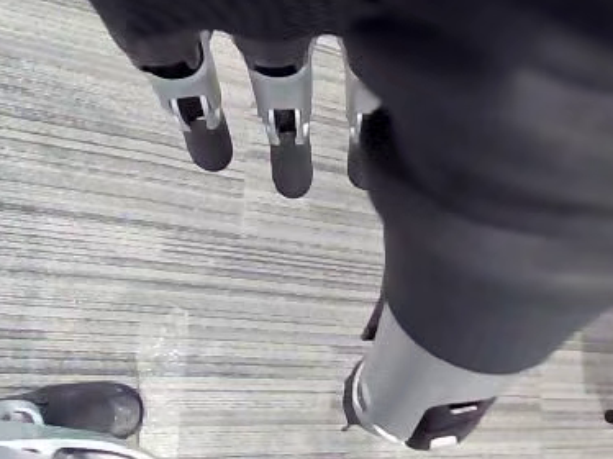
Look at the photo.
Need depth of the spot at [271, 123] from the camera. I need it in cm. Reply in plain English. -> That's 17.9 cm.
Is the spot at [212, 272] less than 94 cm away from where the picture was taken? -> yes
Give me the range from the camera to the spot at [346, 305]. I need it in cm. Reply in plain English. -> It's 64.8 cm away.
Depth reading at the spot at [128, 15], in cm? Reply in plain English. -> Estimated at 9.6 cm.
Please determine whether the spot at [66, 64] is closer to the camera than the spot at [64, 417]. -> no
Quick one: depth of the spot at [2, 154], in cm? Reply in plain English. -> Looks like 56.3 cm.
